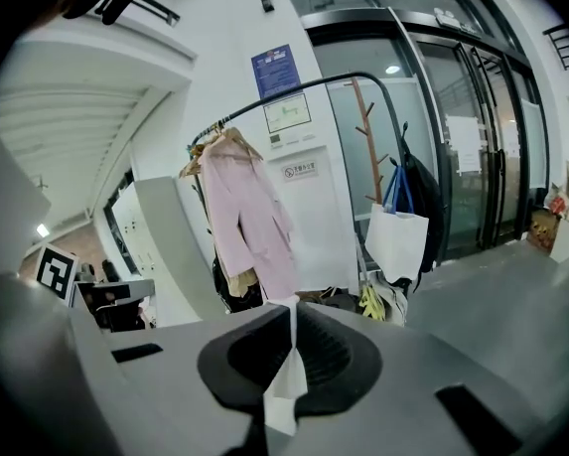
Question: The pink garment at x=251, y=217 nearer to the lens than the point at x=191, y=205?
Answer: yes

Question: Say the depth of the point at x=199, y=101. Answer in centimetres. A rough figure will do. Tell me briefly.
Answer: The point at x=199, y=101 is at a depth of 135 centimetres.

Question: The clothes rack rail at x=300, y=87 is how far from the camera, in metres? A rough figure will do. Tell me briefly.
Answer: From the lens, the clothes rack rail at x=300, y=87 is about 0.73 metres away.

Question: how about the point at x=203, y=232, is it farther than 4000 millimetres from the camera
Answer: no

